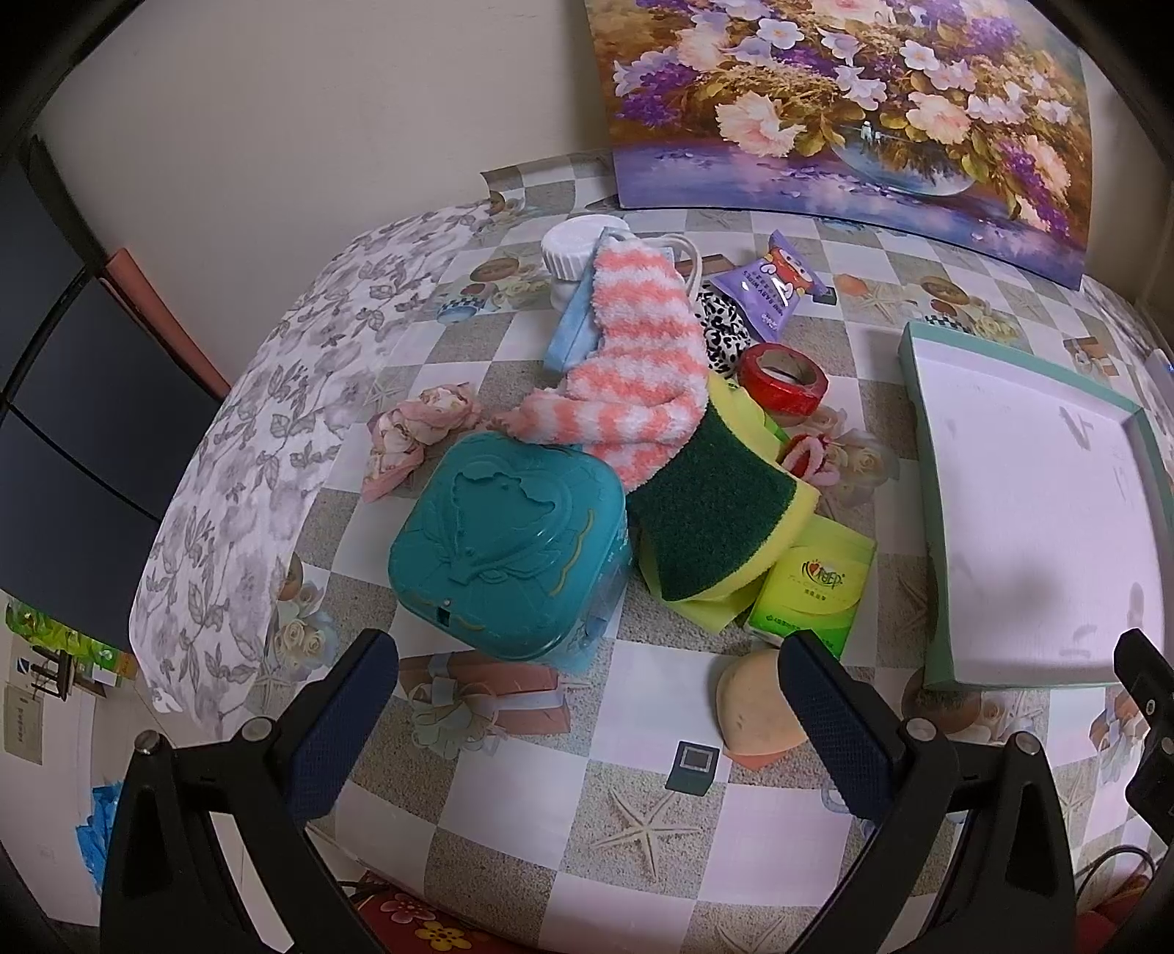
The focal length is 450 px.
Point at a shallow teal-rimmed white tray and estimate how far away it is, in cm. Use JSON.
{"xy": [921, 412], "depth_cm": 20.0}
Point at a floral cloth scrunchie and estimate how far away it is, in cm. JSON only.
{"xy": [415, 434], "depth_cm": 27.4}
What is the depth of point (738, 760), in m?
0.173
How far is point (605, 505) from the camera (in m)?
0.156
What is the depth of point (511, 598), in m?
0.144
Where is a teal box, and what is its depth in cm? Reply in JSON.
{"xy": [507, 544], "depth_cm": 15.1}
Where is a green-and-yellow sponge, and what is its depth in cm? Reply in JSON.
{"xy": [709, 514], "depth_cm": 17.9}
